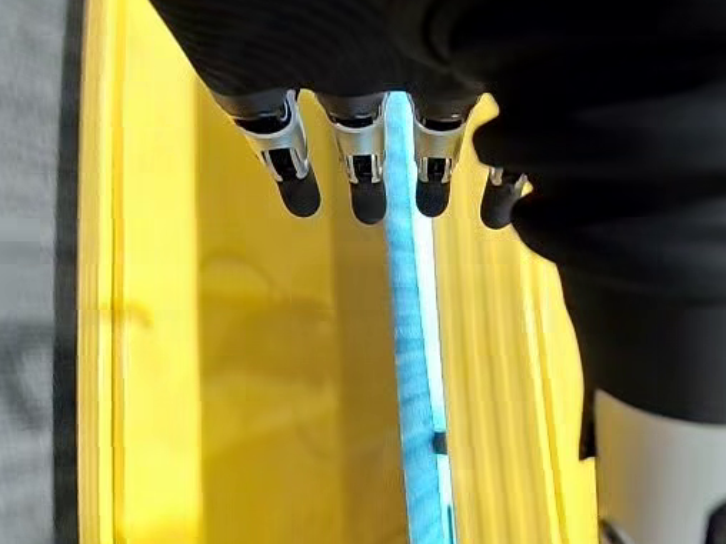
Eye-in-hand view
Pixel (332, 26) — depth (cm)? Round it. 8
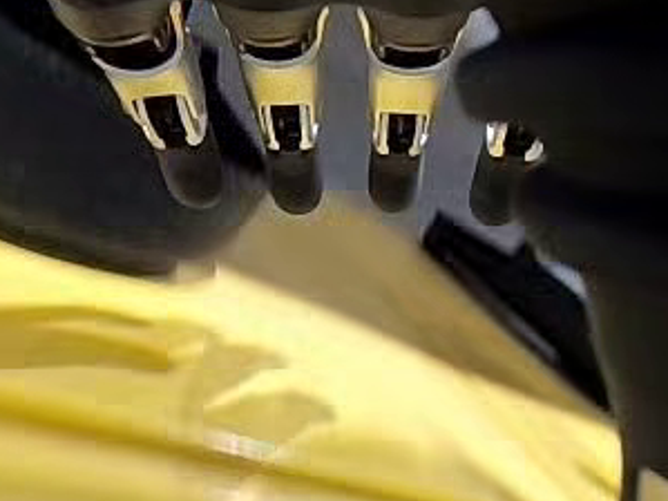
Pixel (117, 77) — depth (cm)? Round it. 14
